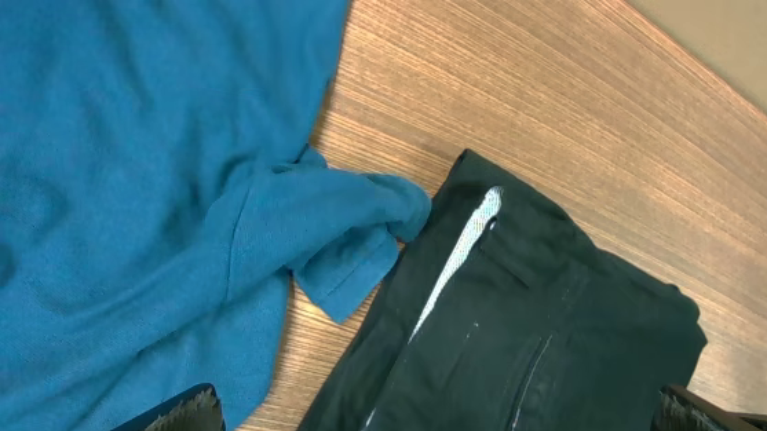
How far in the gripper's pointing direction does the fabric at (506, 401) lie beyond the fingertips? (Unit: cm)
~17.9cm

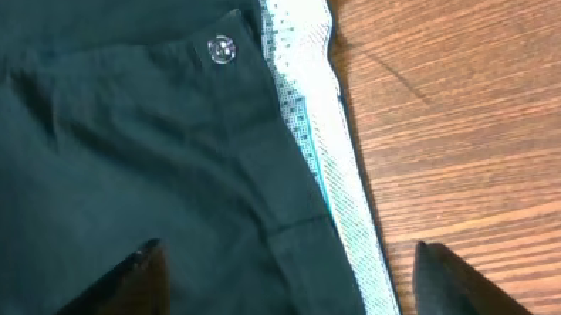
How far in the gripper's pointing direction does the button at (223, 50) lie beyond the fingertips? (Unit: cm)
~16.9cm

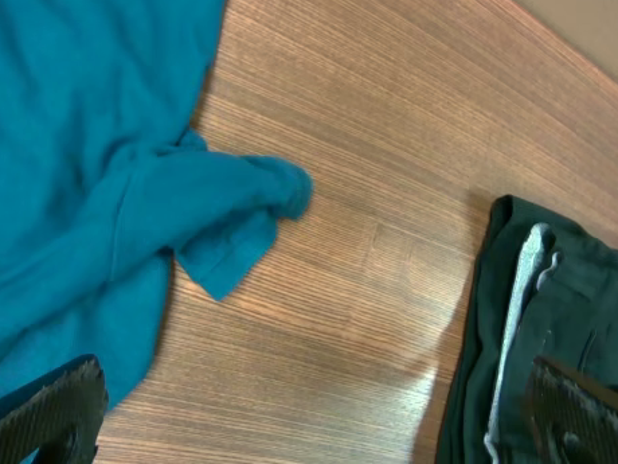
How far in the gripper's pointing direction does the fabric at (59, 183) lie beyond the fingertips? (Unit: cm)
~15.9cm

